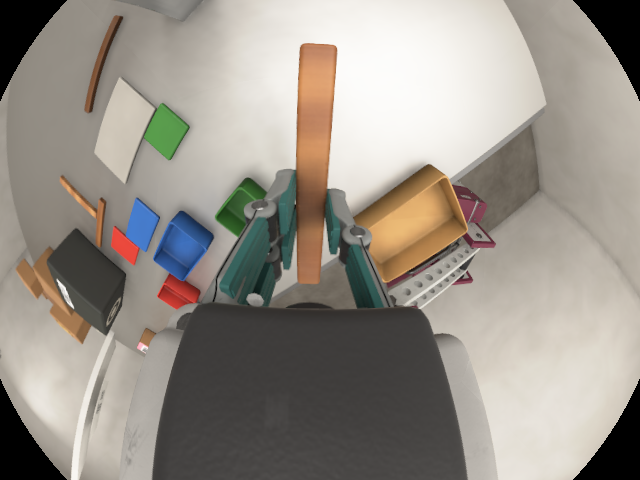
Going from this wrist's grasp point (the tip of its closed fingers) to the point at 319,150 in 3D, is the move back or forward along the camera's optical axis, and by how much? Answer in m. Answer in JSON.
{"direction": "back", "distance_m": 0.019}

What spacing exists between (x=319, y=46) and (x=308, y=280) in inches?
6.73

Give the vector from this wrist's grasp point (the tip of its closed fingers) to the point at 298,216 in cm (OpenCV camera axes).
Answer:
(-0.9, 0.2, 0.9)

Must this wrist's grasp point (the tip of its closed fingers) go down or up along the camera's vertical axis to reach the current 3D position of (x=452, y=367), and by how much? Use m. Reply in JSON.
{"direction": "down", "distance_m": 0.046}

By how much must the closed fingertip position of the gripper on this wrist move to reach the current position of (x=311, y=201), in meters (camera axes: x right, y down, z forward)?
(0.000, -0.007, 0.002)

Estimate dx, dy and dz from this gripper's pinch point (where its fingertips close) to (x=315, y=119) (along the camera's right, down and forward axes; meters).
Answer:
(0.003, -0.048, -0.030)

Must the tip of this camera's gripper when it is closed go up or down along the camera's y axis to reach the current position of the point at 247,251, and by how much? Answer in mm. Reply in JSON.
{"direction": "down", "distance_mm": 21}

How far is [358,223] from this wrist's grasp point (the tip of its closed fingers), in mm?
177

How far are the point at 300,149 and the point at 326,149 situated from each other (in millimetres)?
15

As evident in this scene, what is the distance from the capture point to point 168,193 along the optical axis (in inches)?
11.08

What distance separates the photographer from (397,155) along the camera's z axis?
260 mm

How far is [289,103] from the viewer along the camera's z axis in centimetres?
21.8

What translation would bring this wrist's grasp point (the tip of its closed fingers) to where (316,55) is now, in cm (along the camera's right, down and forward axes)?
(0.4, -7.7, -5.3)

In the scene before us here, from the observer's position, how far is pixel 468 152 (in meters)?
0.25

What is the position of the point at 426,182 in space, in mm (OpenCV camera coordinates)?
(139, -75, 243)

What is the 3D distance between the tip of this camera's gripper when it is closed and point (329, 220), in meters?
0.02

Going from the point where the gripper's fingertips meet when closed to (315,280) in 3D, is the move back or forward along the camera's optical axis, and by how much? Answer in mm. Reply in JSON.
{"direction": "forward", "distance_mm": 49}

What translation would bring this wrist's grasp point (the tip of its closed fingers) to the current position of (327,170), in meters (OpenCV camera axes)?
(0.010, -0.024, -0.010)

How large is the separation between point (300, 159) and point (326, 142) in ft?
0.06

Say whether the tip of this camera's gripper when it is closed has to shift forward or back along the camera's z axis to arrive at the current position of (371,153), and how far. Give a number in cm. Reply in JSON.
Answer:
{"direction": "forward", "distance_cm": 12.8}
